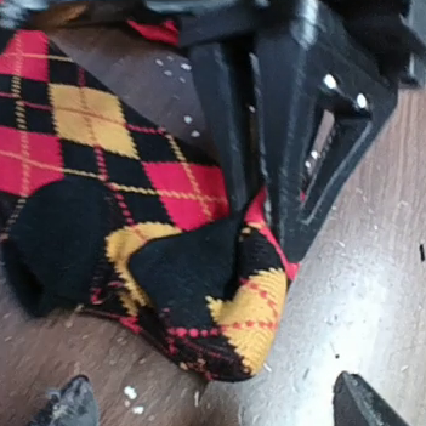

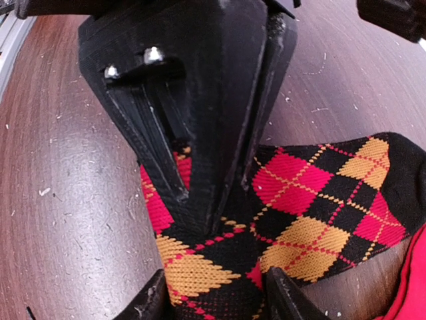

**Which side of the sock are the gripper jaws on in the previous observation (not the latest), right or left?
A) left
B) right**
B

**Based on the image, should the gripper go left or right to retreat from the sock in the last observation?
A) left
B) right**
A

